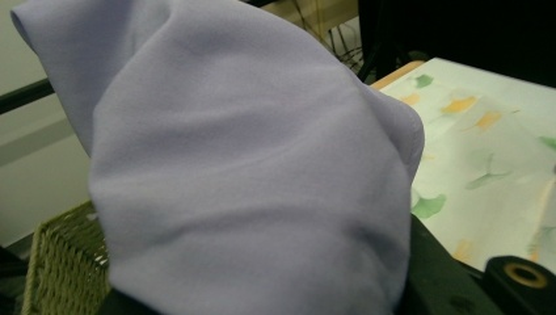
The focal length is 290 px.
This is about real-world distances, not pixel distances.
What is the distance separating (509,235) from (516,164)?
0.120 meters

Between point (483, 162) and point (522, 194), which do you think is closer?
point (522, 194)

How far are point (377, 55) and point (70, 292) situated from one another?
1.551 meters

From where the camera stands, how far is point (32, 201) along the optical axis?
47.98 inches

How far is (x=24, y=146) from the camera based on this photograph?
110.4 cm

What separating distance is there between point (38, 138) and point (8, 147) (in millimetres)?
99

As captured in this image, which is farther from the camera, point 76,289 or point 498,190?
point 498,190

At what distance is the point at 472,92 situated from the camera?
52.1cm

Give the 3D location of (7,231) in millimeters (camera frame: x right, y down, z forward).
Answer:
(-1180, 322, 1231)

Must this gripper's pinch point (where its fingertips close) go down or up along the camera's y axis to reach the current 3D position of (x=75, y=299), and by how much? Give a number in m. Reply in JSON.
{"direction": "down", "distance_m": 0.153}

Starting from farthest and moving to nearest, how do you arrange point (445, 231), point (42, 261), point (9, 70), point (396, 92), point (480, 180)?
point (9, 70), point (396, 92), point (480, 180), point (445, 231), point (42, 261)

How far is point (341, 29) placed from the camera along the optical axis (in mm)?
1698

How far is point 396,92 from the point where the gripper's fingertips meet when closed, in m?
0.531

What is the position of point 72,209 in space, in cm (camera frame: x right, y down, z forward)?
(-25.0, 6.3, 34.3)

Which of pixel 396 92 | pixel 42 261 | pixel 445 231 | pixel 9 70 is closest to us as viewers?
pixel 42 261

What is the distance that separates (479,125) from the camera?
18.07 inches

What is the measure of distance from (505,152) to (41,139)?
1461 mm

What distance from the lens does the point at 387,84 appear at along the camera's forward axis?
60.0 cm

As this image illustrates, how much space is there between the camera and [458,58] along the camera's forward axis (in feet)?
3.516

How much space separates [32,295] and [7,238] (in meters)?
1.388

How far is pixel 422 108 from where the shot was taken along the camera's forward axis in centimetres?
52.0

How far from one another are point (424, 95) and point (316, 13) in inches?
48.54

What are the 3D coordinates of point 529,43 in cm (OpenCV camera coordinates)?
(71.2, -32.3, 80.3)

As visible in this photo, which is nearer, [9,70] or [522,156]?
[522,156]

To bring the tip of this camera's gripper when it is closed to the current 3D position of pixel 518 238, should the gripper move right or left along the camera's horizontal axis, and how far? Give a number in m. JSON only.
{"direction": "right", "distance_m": 0.264}

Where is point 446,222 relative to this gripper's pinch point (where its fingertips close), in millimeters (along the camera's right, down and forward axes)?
(201, 74, 240)

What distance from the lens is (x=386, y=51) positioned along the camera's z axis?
1.491 metres
